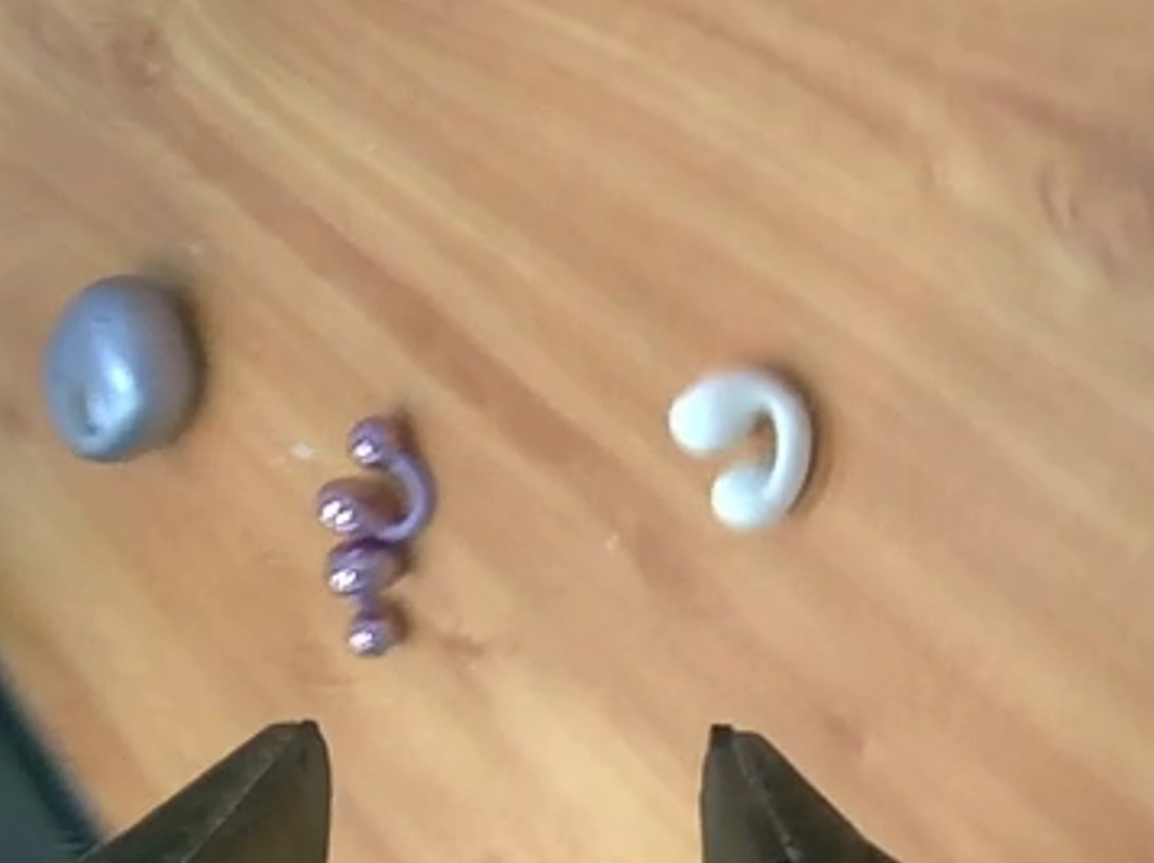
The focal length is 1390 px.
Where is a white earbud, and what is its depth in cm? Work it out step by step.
Location: (741, 402)
Endpoints: (715, 376), (787, 510)
Span in the image = sqrt((787 - 715)^2 + (510 - 376)^2) = 152 px
Physical span ≈ 2.7 cm
Depth = focal length * physical span / span in the image = 1390 * 2.7 / 152 = 24.7 cm
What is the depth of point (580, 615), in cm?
29.5
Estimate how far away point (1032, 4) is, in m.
0.195
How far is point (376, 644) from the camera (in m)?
0.340
